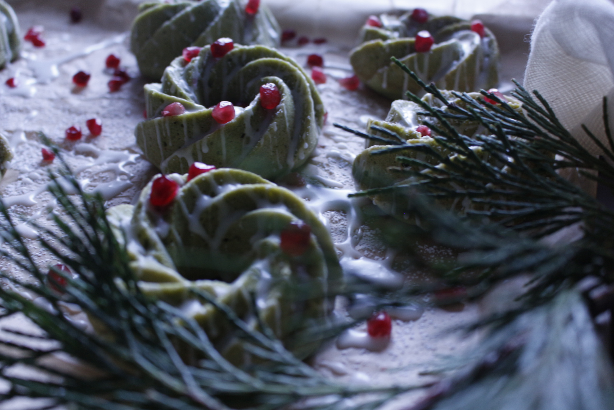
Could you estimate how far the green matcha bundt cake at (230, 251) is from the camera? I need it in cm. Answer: 28.1 cm
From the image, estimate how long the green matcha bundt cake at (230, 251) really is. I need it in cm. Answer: 7.4 cm
